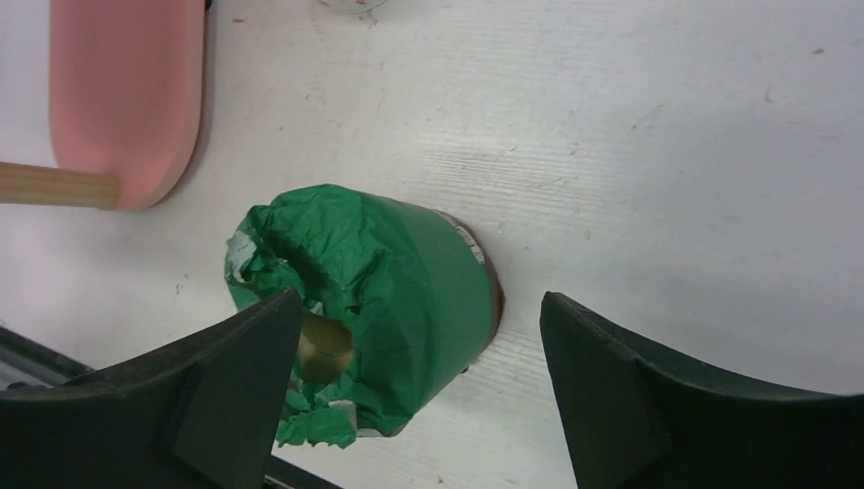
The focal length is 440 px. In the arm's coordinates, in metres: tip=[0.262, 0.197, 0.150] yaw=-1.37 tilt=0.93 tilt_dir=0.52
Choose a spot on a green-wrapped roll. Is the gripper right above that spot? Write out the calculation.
Green-wrapped roll: at (385, 265)
Where the gripper would land: (511, 270)
Gap right in the image: about -0.023 m
Gap up in the image: about 0.010 m
Image right, in the arm's axes = (cos(yaw), sin(yaw)) = (cos(-1.37), sin(-1.37)) = (0.199, -0.980)
Image up, in the arm's axes = (-sin(yaw), cos(yaw)) = (0.980, 0.199)
Move = gap right * image right + gap up * image up = -0.023 * (0.199, -0.980) + 0.010 * (0.980, 0.199) = (0.005, 0.025) m
New position = tip + move = (0.262, 0.197) + (0.005, 0.025) = (0.267, 0.222) m
Distance to move = sqrt(0.005^2 + 0.025^2) = 0.025 m
Lined up (within 0.02 m)? 0.025 >= 0.02, so no
